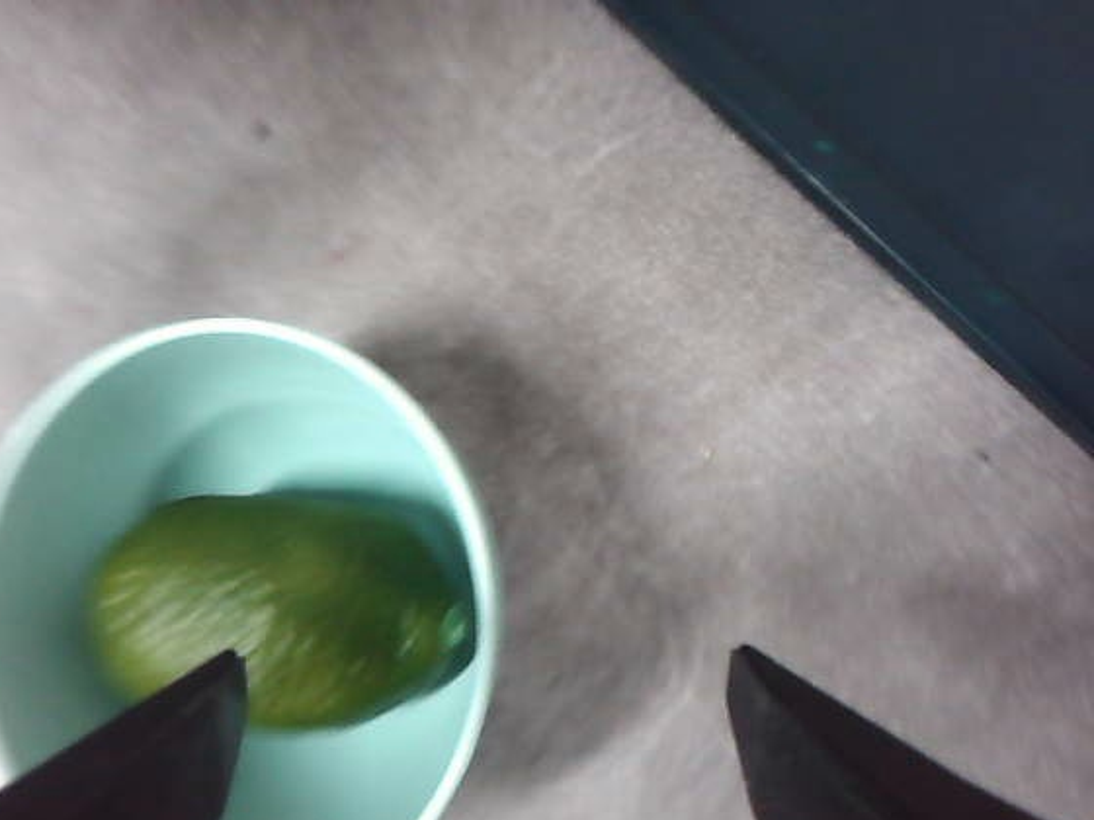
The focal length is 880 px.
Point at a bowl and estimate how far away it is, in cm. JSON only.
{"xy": [233, 401], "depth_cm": 21.2}
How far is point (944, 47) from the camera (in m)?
0.193
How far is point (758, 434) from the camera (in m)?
0.201
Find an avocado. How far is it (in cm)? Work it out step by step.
Location: (264, 610)
Edges: (280, 494), (280, 731)
Span in the image = 731 - 494 = 237 px
True span ≈ 5.1 cm
Depth = focal length × true span / span in the image = 880 × 5.1 / 237 = 18.9 cm
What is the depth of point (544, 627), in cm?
21.3
